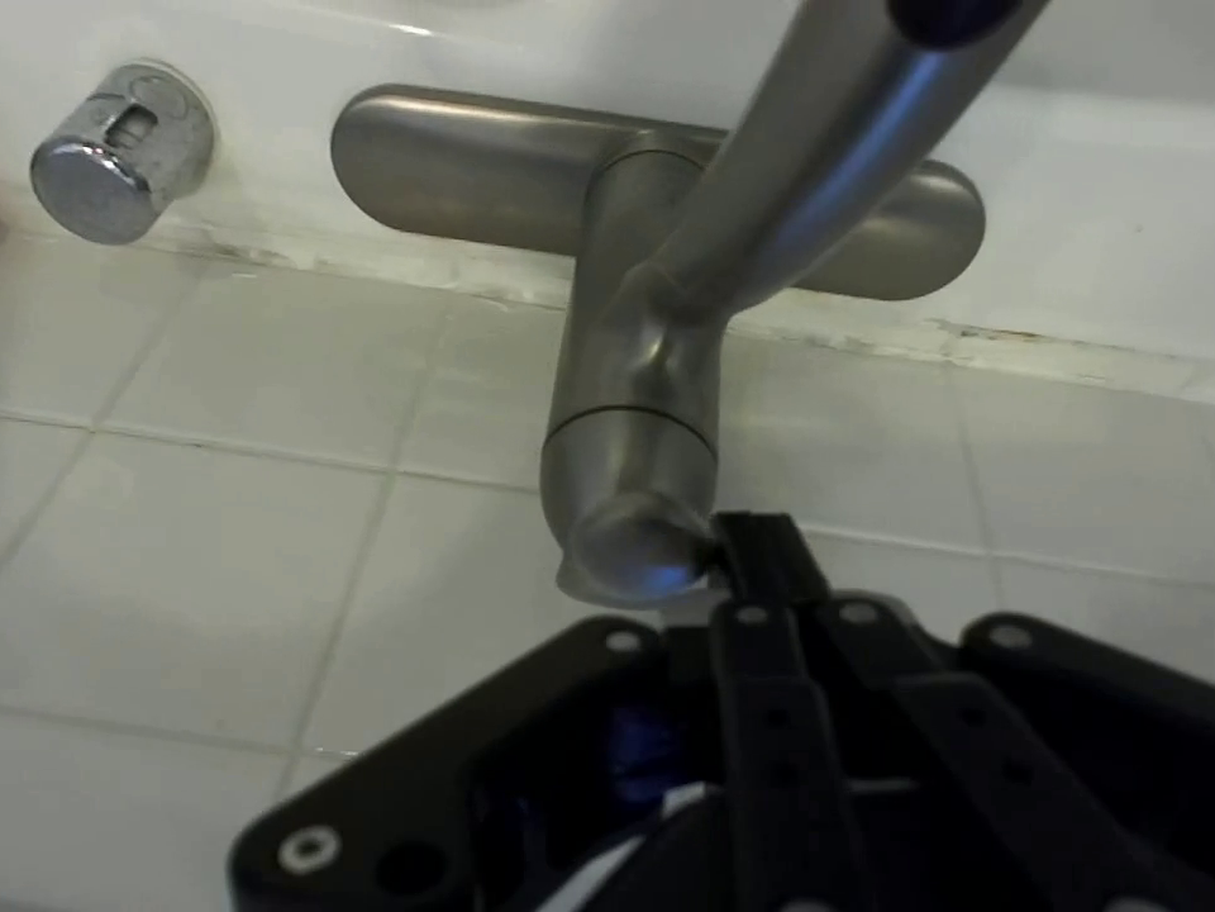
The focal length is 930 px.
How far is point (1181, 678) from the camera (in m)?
0.111
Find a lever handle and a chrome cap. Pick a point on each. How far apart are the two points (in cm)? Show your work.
Lever handle: pixel (642, 552), depth ~ 23.7 cm
Chrome cap: pixel (124, 152), depth ~ 32.8 cm
Difference in the image plane ~ 22.2 cm
Depth difference = 32.8 - 23.7 = 9.1 cm
Distance = sqrt(difference in the image plane**2 + depth difference**2) = sqrt(22.2**2 + 9.1**2) = 24.0 cm
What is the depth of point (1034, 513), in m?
0.359
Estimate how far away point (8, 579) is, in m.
0.298
